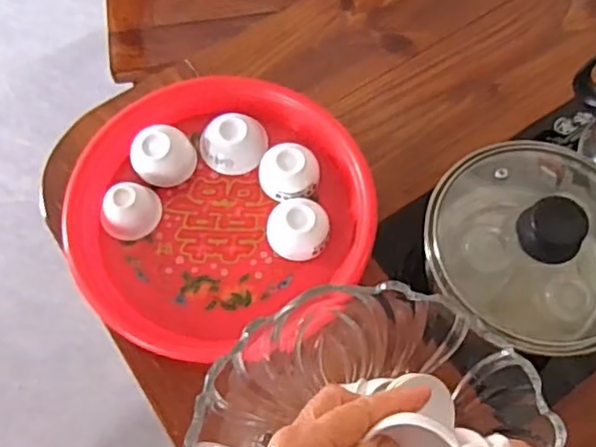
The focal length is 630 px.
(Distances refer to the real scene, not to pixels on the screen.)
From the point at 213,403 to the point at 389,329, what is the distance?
137 millimetres

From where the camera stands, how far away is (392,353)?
467 mm

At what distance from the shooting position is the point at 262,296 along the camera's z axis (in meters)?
0.526

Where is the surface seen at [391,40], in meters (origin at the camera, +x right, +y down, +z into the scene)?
(0.094, -0.184, 0.637)

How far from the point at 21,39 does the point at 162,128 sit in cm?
119.7

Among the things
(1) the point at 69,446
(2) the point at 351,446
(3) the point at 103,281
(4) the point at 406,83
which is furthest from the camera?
(1) the point at 69,446

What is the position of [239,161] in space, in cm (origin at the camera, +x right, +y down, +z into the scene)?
(-5.3, -5.6, 57.2)

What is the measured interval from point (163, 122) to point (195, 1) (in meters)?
0.579

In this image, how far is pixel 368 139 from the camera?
0.591 metres

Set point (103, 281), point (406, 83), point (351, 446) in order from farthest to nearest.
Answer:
point (406, 83)
point (103, 281)
point (351, 446)

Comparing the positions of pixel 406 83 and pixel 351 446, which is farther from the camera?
pixel 406 83

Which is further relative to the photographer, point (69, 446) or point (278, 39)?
point (69, 446)

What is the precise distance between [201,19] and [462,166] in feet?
2.354

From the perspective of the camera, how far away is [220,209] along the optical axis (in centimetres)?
56.1

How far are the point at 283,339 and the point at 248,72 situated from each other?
11.39 inches

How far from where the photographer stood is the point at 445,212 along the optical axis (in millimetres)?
534

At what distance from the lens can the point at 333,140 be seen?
56.7cm

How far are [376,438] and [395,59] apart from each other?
41.9cm

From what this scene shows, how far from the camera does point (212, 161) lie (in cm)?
57.4

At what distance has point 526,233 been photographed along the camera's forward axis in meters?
0.439

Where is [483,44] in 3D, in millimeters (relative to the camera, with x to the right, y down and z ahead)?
(186, -179, 635)

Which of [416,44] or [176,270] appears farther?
[416,44]

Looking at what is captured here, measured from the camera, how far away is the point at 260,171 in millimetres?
563
